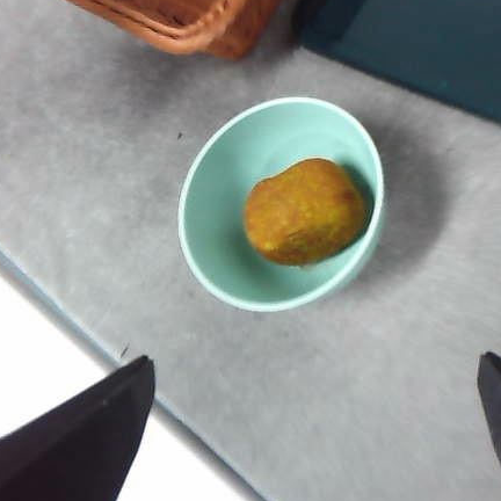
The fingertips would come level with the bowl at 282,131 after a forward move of 8 inches.
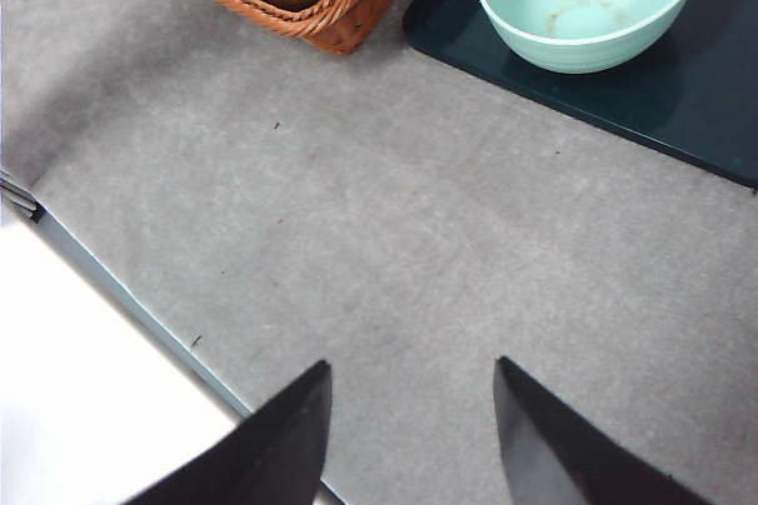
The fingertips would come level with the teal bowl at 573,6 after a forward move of 11 inches.
